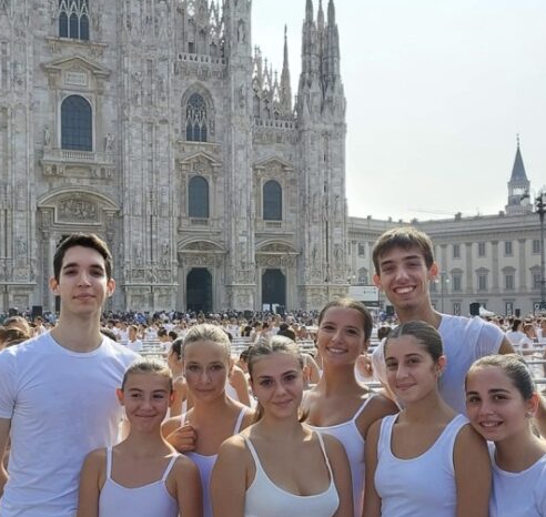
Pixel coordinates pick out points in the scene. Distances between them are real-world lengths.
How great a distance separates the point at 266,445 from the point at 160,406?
0.47 metres

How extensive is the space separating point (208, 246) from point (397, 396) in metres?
36.0

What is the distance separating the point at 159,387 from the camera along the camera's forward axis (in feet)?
11.0

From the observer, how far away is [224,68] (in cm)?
3935

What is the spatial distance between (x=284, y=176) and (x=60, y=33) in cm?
1271

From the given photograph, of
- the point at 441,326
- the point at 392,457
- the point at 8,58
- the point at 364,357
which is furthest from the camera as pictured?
the point at 8,58

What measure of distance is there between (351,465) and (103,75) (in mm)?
35418

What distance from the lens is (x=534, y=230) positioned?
67.5 meters

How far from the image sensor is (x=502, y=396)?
2996 millimetres

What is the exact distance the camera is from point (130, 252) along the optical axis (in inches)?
1437

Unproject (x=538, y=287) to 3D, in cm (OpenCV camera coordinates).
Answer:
(2106, 231, 6650)

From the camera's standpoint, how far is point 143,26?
36855 millimetres

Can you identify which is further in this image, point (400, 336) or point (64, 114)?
point (64, 114)

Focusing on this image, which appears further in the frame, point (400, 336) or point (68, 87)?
point (68, 87)

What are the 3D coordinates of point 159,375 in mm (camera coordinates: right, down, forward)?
(-464, 477, 3362)

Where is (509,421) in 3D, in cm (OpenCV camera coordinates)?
(84, 58, 299)

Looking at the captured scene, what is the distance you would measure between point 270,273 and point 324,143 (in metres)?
7.03

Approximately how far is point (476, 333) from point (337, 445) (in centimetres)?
87

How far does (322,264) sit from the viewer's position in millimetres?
41032

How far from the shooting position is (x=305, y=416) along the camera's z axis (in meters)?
3.58

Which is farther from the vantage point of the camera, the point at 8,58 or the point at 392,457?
the point at 8,58

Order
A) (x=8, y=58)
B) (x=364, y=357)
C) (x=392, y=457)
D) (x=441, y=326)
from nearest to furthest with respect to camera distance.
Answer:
(x=392, y=457)
(x=441, y=326)
(x=364, y=357)
(x=8, y=58)

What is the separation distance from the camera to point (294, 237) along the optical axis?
41283 millimetres
